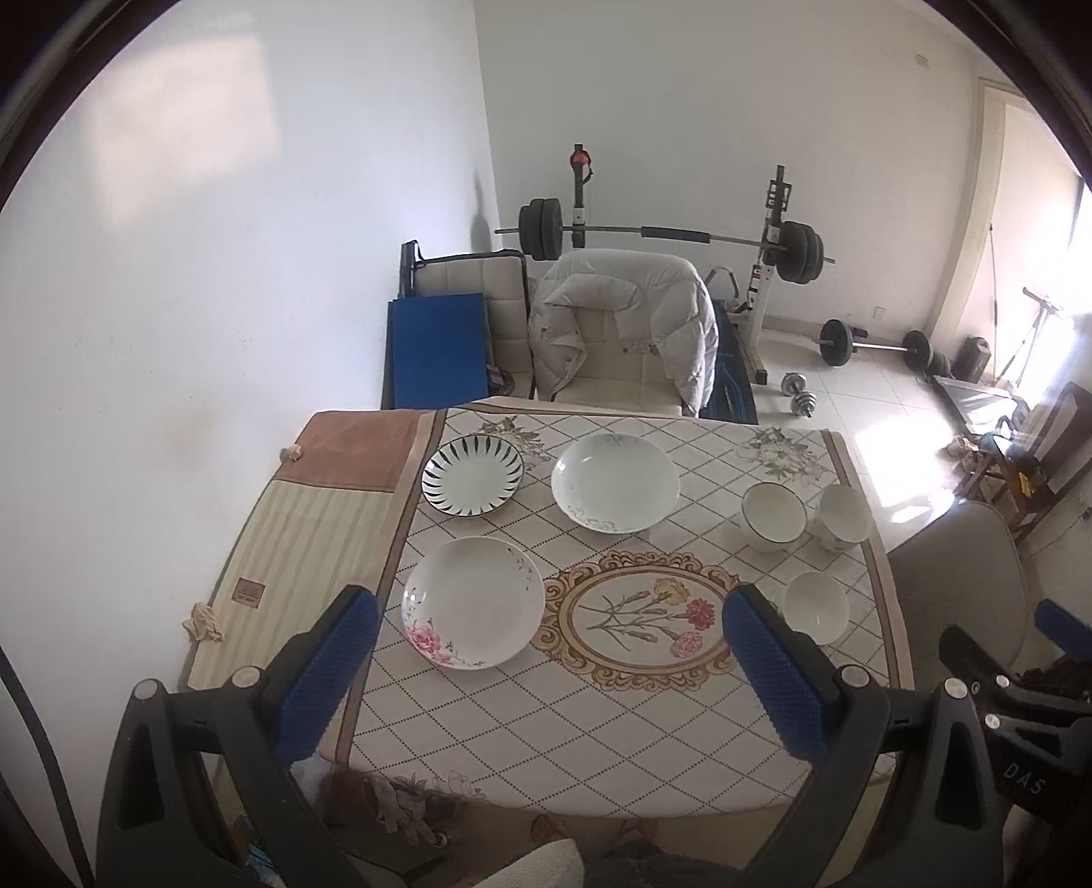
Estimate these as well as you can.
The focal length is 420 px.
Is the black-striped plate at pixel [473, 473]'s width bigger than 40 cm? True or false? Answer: False.
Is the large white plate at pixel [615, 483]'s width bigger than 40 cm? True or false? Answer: False.
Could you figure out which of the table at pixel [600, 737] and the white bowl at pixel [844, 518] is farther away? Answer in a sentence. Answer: Comparing the white bowl at pixel [844, 518] and the table at pixel [600, 737], the more distant object is the white bowl.
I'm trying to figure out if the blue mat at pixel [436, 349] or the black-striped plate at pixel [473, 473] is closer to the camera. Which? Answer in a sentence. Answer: Of the blue mat at pixel [436, 349] and the black-striped plate at pixel [473, 473], nearest the camera position is the black-striped plate.
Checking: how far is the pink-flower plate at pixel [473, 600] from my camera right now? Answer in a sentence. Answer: Along the camera's viewing axis, the pink-flower plate at pixel [473, 600] is 57 cm out.
